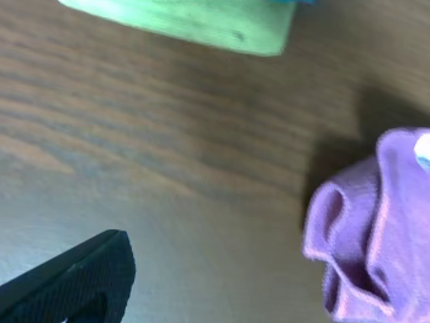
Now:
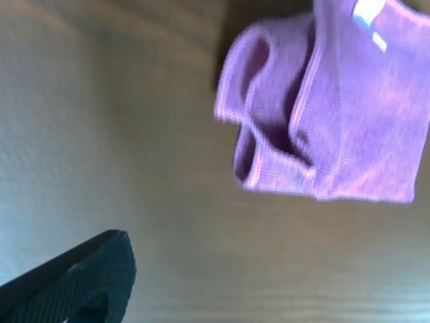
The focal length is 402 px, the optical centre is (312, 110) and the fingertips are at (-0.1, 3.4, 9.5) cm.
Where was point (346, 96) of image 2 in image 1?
[417, 232]
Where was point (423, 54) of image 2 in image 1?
out of view
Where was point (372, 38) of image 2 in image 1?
out of view
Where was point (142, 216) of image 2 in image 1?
out of view
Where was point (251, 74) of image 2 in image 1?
[331, 219]
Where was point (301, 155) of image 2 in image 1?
[379, 292]
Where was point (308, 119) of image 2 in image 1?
[382, 258]
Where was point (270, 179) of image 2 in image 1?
[355, 312]
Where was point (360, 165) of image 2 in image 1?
out of view
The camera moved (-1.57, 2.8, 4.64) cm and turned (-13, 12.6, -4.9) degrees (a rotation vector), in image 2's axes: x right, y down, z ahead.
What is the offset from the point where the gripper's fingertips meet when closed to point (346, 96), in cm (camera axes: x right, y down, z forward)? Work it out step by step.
In image 1: (417, 232)
Lens distortion: small
Corrected for the turn = (417, 232) rotated by (13, -12.6, 4.9) degrees = (317, 139)
Parallax in y = 139 - 96 = 43 px
Pixels from centre = 139 - 110 = 29 px
Depth = (focal length · move down - pixels from centre · move ahead) / parallax = (402 · 2.8 - 29 · 4.64) / 43 = (1125.6 - 134.56) / 43 = 991.04 / 43 = 23.0 cm
Right of the camera = (x - centre x) · depth / focal length = (346 - 312) · 23.0 / 402 = 1.9 cm
Down from the camera = (y - centre y) · depth / focal length = (96 - 110) · 23.0 / 402 = -0.8 cm
Offset = (right, down, depth) - fingertips = (1.9, -0.8, 23.0) - (-0.1, 3.4, 9.5) = (2.0, -4.2, 13.5) cm
If I closed now, would that point be between the fingertips? no
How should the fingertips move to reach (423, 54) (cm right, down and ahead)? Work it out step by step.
In image 1: out of view, so can't triangulate
Depth by eye ≈ 28.1 cm
Right of the camera = (x - centre x) · depth / focal length = (423 - 312) · 28.1 / 402 = 7.8 cm
Down from the camera = (y - centre y) · depth / focal length = (54 - 110) · 28.1 / 402 = -3.9 cm
Offset = (right, down, depth) - fingertips = (7.8, -3.9, 28.1) - (-0.1, 3.4, 9.5) = (7.9, -7.3, 18.6) cm
If I closed now, would that point be between the fingertips? no
